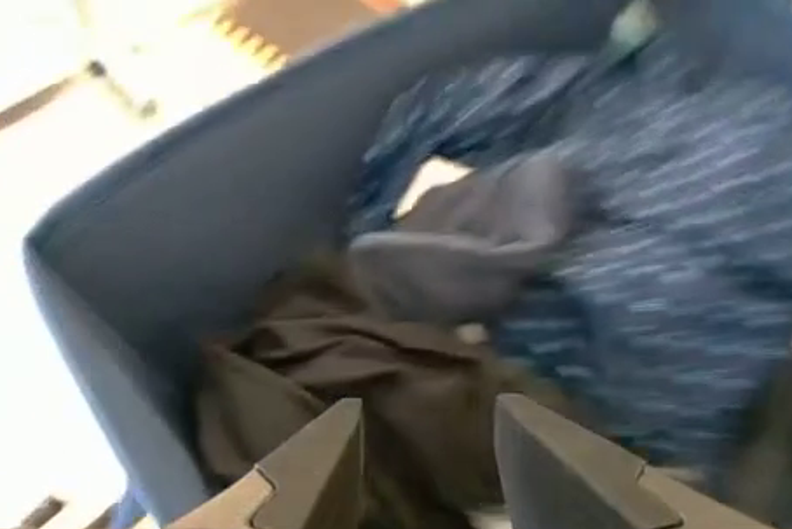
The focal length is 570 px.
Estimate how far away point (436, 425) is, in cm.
22.1
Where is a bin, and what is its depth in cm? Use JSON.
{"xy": [154, 252], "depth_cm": 26.0}
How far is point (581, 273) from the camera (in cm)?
26.6
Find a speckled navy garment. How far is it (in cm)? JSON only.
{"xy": [721, 247], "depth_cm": 25.7}
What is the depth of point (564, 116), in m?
0.31
